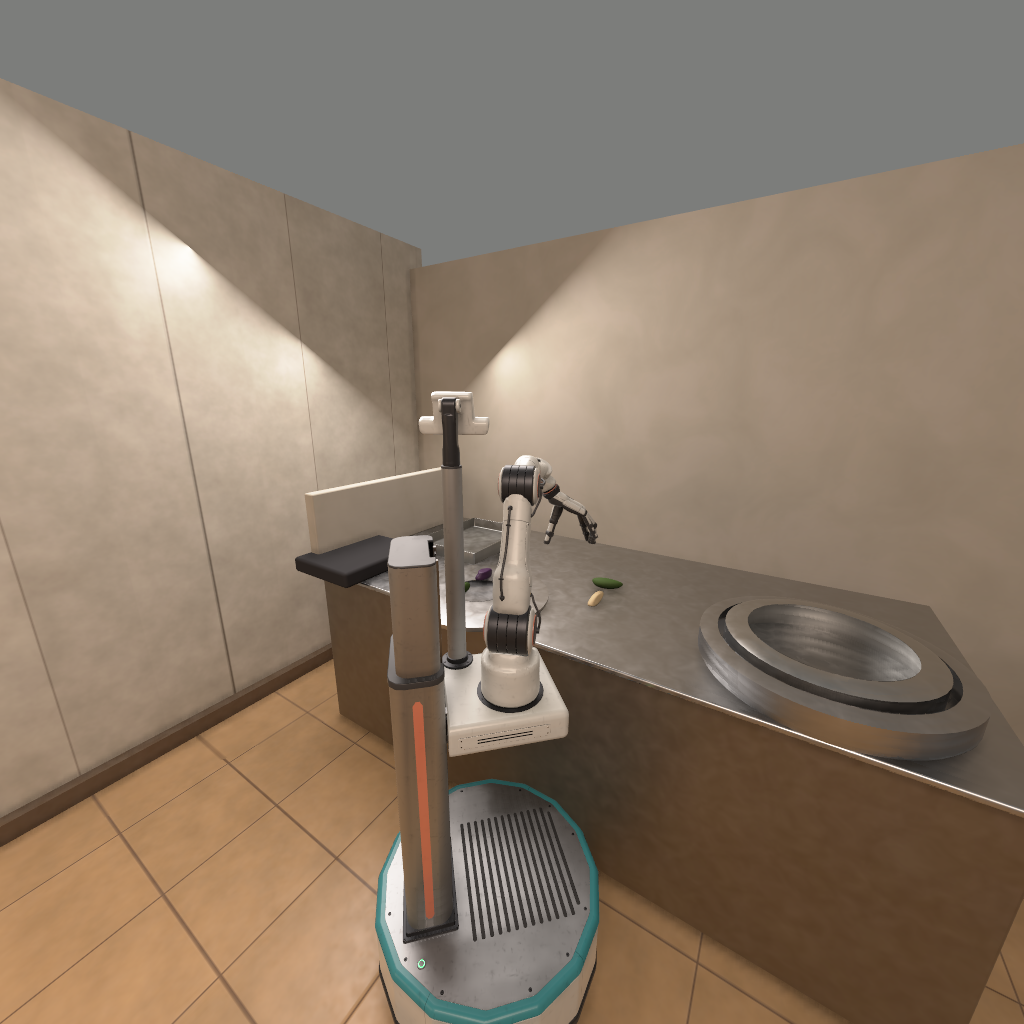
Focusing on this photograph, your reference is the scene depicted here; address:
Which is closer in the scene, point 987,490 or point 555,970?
point 555,970

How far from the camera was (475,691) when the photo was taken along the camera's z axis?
1092 millimetres

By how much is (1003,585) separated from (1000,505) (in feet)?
1.033

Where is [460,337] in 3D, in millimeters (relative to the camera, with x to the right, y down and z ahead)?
(-327, -1109, 2715)

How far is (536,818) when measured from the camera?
1397 millimetres

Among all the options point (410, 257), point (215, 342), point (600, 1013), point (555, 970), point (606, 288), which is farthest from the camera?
point (410, 257)

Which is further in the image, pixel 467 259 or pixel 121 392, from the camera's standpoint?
pixel 467 259

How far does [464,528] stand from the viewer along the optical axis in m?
2.541

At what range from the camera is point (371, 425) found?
2.735 metres

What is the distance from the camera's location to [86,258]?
155.8 centimetres

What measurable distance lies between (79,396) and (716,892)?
272.3 centimetres

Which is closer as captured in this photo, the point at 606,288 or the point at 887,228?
the point at 887,228

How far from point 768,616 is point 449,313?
2.416 metres

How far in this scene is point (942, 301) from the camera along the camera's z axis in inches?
61.56

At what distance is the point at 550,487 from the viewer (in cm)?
147.5

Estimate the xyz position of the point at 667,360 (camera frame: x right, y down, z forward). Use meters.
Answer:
(0.764, -0.744, 2.099)

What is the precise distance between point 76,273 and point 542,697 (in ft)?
7.111

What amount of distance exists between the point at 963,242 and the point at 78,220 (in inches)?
123.73

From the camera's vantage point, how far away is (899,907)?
1.003 metres

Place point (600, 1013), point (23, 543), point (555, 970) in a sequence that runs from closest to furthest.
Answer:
point (555, 970), point (600, 1013), point (23, 543)

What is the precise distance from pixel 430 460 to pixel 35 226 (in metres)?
2.018

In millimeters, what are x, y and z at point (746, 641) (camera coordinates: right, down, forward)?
(660, 364, 1202)

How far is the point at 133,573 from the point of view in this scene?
180.7cm
